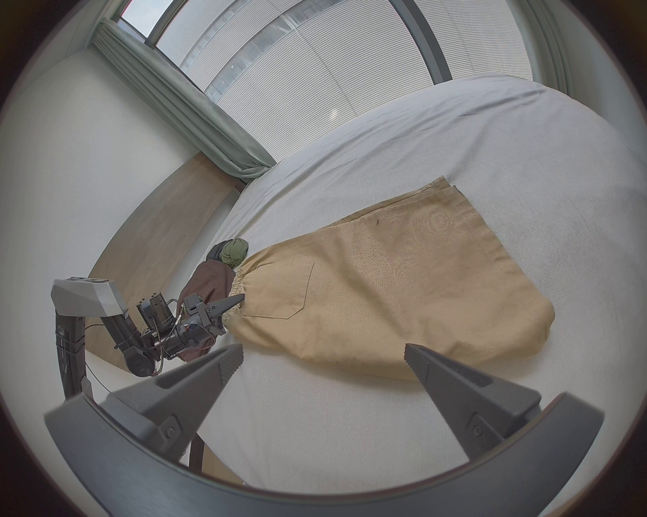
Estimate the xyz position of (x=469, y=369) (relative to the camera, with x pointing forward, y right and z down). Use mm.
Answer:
(50, 59, 44)

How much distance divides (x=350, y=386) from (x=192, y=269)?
109.6 centimetres

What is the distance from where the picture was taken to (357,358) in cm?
16.8

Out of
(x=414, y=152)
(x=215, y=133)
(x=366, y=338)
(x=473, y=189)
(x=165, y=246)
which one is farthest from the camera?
(x=215, y=133)

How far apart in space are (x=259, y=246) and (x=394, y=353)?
1.506 ft

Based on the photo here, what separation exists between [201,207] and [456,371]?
4.369 ft

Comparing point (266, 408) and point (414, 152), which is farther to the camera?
point (414, 152)

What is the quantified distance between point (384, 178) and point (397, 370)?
348 mm

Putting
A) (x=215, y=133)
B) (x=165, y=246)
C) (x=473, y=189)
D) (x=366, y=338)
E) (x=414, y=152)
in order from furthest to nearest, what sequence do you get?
(x=215, y=133), (x=165, y=246), (x=414, y=152), (x=473, y=189), (x=366, y=338)

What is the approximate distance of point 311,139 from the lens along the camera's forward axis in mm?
1104

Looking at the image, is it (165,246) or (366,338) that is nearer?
(366,338)

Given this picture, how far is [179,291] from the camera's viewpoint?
2.622 ft

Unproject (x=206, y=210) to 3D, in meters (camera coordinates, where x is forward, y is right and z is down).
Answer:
(1.018, -0.784, -0.328)

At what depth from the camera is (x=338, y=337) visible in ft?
0.637

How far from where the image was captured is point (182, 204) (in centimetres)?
88.6

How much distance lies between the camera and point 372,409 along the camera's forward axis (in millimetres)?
142

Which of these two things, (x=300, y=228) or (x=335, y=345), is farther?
(x=300, y=228)

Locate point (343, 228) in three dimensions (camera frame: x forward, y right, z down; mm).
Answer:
(310, 37, -56)

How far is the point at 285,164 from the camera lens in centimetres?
99.6

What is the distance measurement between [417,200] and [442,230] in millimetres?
72

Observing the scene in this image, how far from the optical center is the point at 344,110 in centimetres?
92.5

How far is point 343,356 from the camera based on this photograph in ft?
0.582
